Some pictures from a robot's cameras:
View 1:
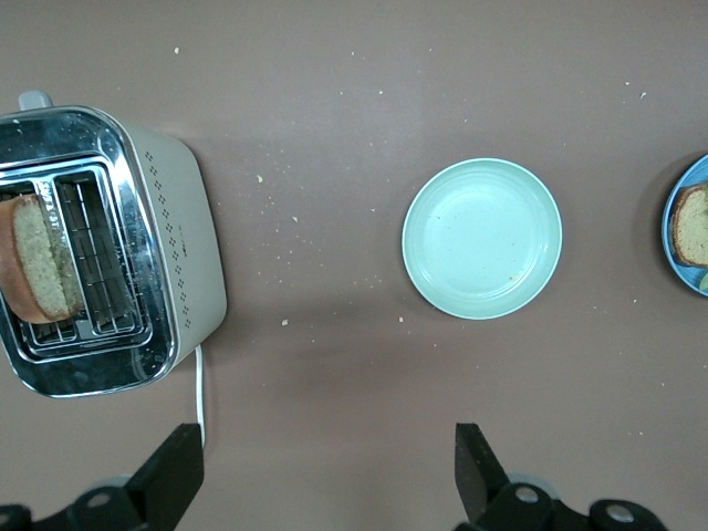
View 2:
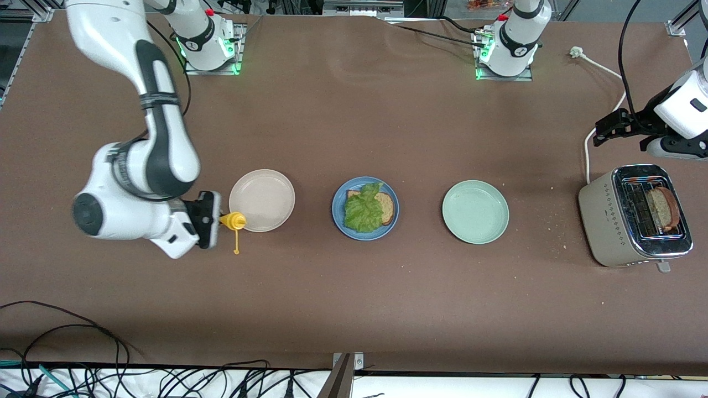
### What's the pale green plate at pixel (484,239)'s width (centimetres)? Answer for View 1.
20.0 centimetres

